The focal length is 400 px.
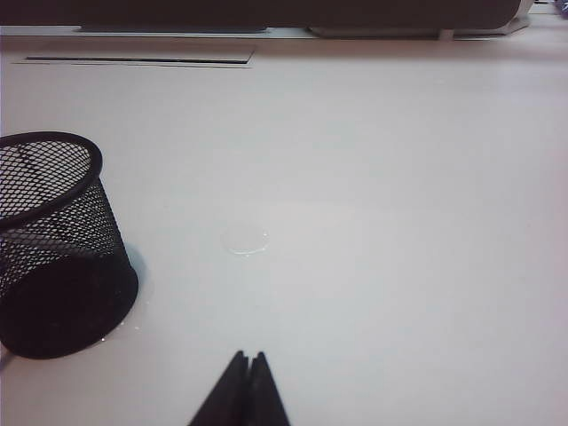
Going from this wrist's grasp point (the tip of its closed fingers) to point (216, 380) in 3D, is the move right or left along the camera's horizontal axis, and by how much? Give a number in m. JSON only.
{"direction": "left", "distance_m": 0.030}

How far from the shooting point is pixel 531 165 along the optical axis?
377 millimetres

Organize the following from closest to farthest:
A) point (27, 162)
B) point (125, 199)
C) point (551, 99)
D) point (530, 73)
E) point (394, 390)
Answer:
1. point (394, 390)
2. point (27, 162)
3. point (125, 199)
4. point (551, 99)
5. point (530, 73)

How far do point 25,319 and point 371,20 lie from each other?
67.4cm

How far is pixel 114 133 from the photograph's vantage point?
17.43 inches

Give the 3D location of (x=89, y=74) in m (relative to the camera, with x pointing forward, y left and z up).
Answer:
(0.588, 0.290, 0.198)

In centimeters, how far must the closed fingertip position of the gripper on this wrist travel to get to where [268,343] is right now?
14.2

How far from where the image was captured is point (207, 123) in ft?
1.505

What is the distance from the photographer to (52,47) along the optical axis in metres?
0.698

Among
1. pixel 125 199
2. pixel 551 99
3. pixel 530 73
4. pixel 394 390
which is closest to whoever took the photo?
pixel 394 390

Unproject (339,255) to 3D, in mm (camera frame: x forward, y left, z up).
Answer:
(289, -36, -31)

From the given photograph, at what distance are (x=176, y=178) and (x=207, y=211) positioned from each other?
2.43 inches

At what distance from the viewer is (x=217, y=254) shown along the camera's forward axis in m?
0.292

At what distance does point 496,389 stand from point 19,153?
0.296m

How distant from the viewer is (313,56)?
2.089 ft

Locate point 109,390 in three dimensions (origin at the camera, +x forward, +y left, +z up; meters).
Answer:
(0.212, 0.094, -0.094)

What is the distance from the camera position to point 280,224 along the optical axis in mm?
317

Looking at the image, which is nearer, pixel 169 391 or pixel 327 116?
pixel 169 391

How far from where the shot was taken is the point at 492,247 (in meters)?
0.293

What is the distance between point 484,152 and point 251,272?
26.8 cm

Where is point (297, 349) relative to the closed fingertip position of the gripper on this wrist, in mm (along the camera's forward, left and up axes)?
(134, -14, -41)

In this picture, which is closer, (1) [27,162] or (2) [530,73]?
(1) [27,162]

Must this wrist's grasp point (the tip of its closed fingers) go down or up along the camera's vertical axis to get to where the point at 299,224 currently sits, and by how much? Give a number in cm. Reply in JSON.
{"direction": "up", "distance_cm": 2.7}

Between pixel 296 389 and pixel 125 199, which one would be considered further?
pixel 125 199

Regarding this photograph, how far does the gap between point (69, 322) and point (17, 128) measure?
333 millimetres

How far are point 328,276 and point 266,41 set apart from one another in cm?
55.5

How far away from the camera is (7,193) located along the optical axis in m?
0.245
